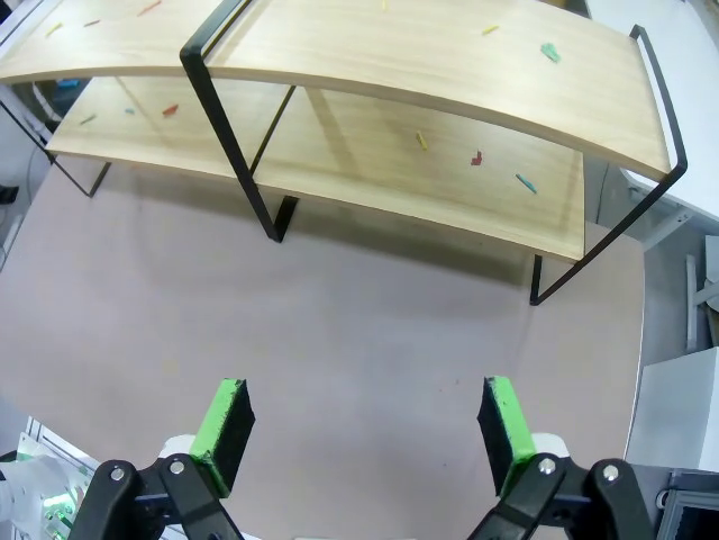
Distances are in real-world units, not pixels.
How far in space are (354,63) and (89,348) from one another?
1.942 feet

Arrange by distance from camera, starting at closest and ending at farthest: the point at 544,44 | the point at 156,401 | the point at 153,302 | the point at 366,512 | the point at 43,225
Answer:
the point at 544,44 < the point at 366,512 < the point at 156,401 < the point at 153,302 < the point at 43,225

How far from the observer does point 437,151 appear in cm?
46.6

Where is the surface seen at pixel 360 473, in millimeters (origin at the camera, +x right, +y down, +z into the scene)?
(0, 258, 496)

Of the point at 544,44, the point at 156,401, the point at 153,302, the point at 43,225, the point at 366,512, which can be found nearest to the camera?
the point at 544,44

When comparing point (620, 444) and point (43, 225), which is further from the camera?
point (43, 225)

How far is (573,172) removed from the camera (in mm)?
454

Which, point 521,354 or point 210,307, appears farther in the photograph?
point 210,307

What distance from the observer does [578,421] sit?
1.648 feet

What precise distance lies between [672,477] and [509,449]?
1607 millimetres

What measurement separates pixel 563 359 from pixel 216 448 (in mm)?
553

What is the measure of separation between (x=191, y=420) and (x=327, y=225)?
1.160ft

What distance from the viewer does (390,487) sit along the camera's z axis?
0.488 m

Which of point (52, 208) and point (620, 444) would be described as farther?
point (52, 208)

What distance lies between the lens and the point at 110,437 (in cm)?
51.1

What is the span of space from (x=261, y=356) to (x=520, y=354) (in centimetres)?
36.7

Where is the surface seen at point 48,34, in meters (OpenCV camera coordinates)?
(-0.415, -0.324, 0.351)

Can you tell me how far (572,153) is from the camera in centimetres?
46.4

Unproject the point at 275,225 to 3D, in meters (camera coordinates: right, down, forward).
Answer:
(-0.130, -0.080, 0.611)

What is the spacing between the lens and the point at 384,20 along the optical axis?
0.304 metres

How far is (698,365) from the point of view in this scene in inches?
36.89

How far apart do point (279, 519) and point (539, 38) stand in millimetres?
632

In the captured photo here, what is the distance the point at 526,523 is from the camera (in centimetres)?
7.0
